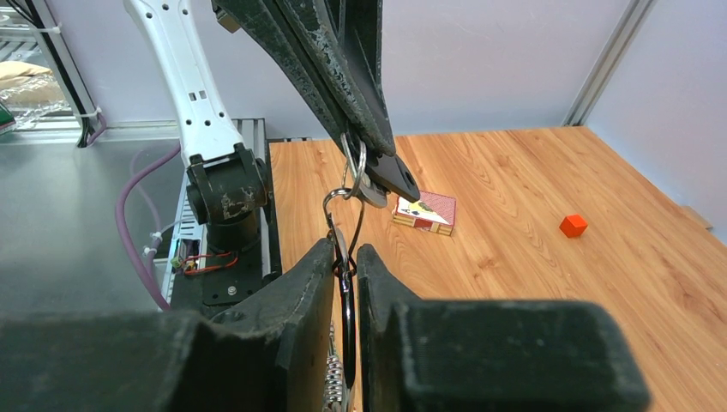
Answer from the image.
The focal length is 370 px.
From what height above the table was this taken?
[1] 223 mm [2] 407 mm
[2]
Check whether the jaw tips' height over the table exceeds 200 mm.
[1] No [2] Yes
[2]
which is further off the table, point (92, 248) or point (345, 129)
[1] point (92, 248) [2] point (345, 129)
[2]
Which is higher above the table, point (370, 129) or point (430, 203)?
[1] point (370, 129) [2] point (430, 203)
[1]
